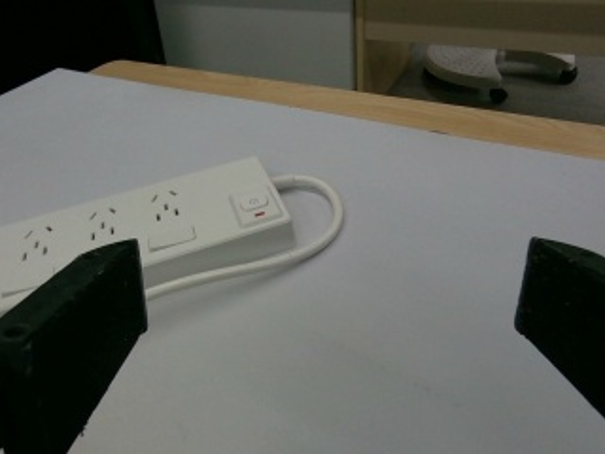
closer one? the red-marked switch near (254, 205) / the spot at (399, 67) red-marked switch near (254, 205)
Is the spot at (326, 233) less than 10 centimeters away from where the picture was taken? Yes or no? no
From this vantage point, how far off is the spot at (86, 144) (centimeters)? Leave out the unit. 41.9
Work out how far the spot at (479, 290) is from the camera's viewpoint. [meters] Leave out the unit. 0.240
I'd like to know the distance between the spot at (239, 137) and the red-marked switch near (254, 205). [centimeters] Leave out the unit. 14.7
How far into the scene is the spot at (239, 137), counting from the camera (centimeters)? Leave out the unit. 39.9
